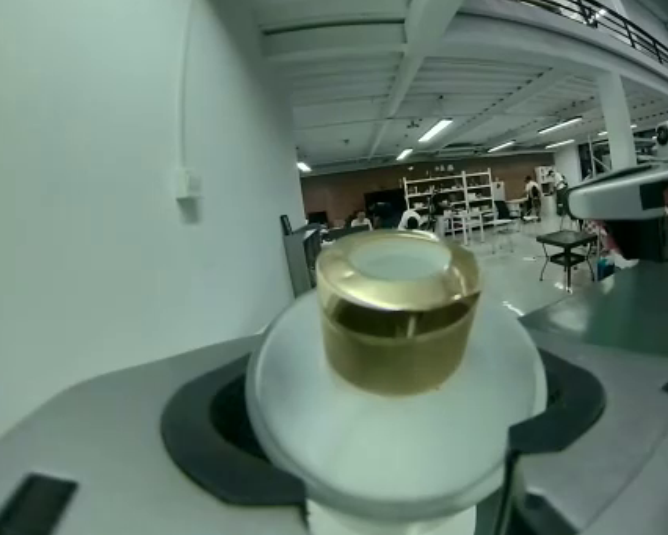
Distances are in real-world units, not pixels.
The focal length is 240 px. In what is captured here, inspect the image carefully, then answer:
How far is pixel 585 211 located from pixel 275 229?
1.59m

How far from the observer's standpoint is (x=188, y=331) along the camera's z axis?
0.67 metres

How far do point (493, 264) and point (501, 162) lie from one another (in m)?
2.74

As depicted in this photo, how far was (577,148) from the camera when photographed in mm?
3117

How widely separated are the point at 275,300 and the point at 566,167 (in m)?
6.68

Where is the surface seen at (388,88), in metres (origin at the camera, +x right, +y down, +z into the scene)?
(0.584, -2.207, 2.357)

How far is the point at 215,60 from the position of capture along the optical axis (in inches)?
30.35

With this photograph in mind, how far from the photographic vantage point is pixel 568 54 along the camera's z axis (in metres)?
0.95

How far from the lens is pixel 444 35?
43.37 inches

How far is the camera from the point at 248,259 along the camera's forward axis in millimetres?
1140

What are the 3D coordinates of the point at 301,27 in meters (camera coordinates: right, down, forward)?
(-0.357, -1.742, 1.253)

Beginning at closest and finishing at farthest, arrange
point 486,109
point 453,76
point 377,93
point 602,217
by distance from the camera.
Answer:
point 602,217 → point 453,76 → point 377,93 → point 486,109

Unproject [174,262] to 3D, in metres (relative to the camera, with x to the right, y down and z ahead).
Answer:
(-0.447, 0.002, 0.644)

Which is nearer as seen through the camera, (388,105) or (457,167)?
(388,105)

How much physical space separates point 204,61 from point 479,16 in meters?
2.07

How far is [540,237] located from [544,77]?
2270 millimetres

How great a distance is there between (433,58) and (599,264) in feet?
10.93

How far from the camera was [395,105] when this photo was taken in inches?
99.93

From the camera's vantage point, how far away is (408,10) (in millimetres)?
1028

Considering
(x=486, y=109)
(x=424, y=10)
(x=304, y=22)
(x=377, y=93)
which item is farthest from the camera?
(x=486, y=109)

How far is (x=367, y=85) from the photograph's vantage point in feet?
7.46

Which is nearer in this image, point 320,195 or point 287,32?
point 287,32

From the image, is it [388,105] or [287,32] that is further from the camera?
[388,105]
